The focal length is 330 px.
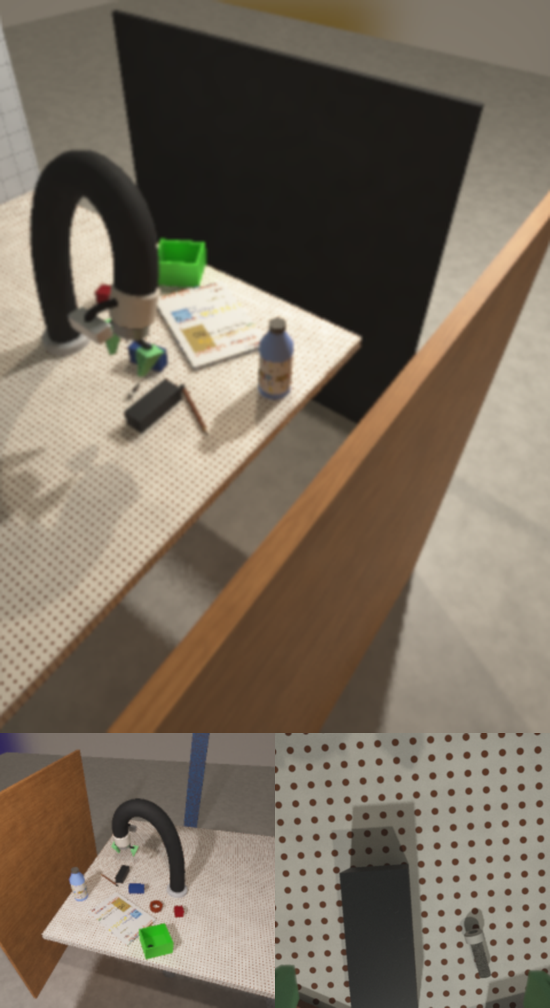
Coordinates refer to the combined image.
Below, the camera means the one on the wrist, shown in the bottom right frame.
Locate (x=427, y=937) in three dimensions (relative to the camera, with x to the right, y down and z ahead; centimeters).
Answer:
(1.0, 4.5, 22.1)

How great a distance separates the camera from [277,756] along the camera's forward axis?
209mm

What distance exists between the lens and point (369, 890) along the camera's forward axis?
0.185 m

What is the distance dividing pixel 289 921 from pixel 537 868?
0.545 ft

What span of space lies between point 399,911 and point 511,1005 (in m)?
0.108

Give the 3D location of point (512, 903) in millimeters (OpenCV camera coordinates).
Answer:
(65, 21, 218)

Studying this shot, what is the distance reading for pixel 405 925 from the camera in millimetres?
187

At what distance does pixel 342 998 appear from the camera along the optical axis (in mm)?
225

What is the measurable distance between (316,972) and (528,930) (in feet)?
0.473

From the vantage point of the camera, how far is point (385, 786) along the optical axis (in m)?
0.211

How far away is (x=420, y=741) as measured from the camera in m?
0.208

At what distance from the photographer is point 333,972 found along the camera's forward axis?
22.3cm

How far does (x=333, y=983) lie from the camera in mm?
224
